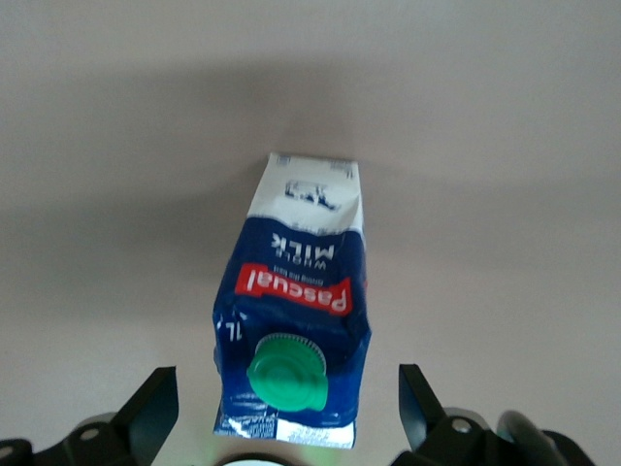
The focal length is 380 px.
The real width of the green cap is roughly 1.3 in.
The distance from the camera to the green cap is 6.1 in.
